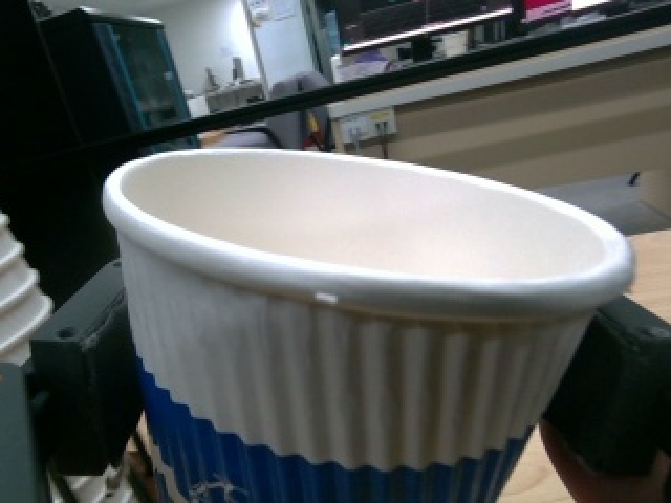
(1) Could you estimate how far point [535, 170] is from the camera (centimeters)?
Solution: 149.6 centimeters
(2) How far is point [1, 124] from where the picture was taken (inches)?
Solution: 43.9 inches
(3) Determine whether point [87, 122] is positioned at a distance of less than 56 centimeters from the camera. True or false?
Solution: False
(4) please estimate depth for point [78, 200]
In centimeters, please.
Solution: 125.1 centimeters
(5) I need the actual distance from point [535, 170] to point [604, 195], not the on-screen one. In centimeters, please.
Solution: 89.4 centimeters
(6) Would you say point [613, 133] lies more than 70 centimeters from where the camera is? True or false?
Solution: True
